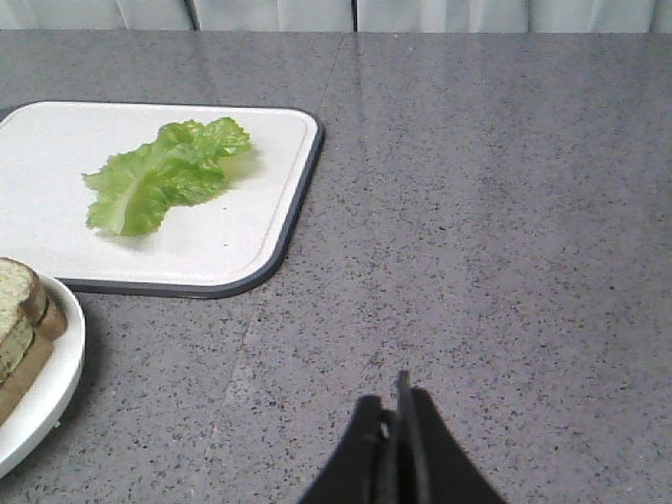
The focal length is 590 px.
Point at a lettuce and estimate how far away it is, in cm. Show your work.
Pixel: (176, 170)
Edge pixels: (86, 219), (243, 130)
Span in pixels = √((243 - 86)² + (219 - 130)²) = 180 px
True span ≈ 14.2 cm
Depth = focal length · true span / span in pixels = 590 · 14.2 / 180 = 46.5 cm
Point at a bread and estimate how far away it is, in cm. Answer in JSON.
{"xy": [33, 321], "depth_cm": 35.1}
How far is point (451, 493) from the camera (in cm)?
7.8
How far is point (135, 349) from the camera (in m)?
0.373
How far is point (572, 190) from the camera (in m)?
0.474
